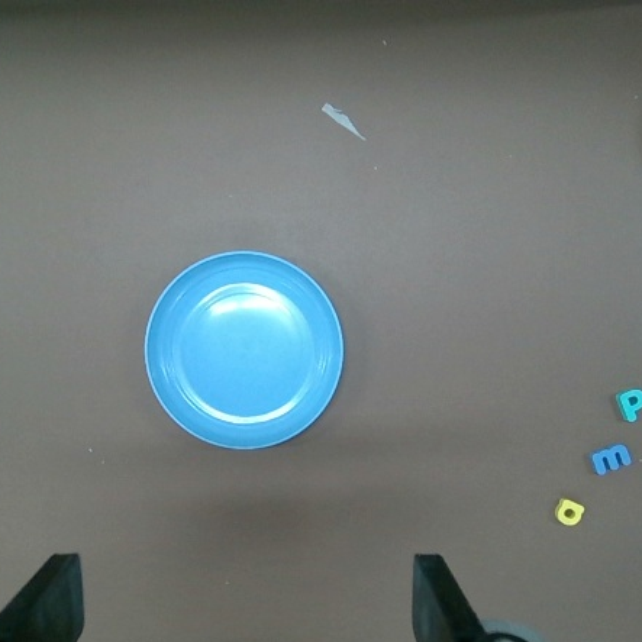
The move that takes the tool tip to the blue plate at (242, 341), in its own frame, is 1 inch to the left, 2 inches up and 16 inches forward.
